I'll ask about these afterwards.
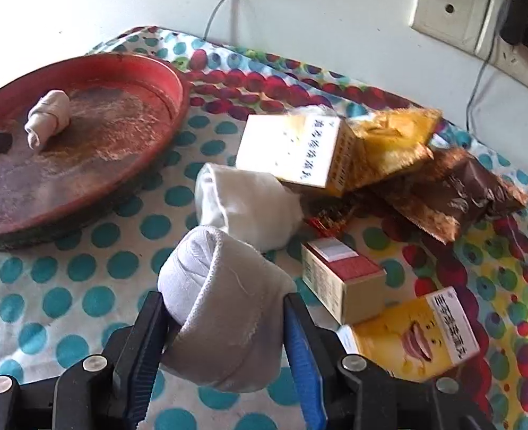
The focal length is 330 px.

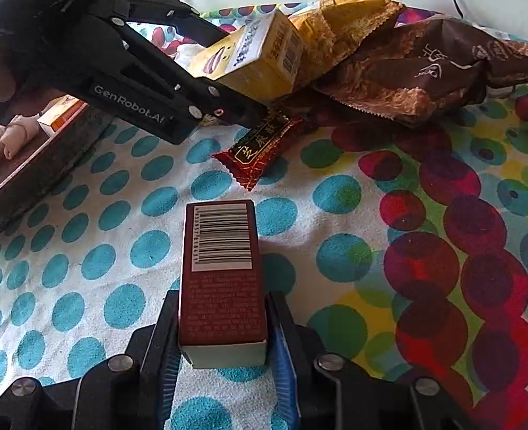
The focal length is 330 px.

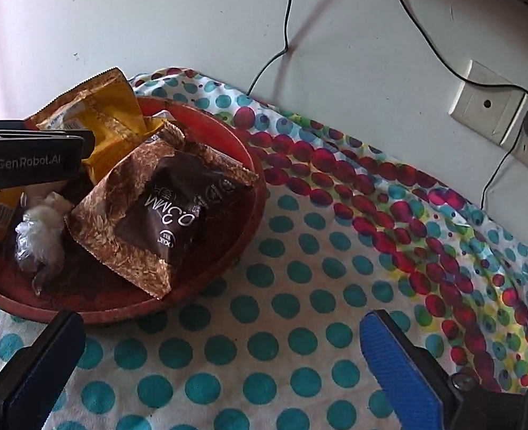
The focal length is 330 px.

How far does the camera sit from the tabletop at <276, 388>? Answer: 21.3cm, roughly.
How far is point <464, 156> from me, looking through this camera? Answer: Looks like 39.6cm.
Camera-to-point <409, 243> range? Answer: About 35.5cm.
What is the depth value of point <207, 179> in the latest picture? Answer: Roughly 24.0cm.
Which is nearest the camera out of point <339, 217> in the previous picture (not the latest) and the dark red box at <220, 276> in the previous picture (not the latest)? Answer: The dark red box at <220, 276> in the previous picture (not the latest) sits closer.
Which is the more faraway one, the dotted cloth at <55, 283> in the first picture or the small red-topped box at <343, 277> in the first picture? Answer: I'd go with the dotted cloth.
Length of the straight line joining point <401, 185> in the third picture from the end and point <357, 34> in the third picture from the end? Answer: Looks like 22.2cm.
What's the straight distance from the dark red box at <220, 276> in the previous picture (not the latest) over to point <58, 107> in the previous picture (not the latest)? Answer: It comes to 28.9cm.
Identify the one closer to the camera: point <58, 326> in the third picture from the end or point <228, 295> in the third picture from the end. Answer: Point <228, 295> in the third picture from the end is the nearer one.
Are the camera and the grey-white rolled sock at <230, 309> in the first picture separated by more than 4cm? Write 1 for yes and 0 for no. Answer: 1
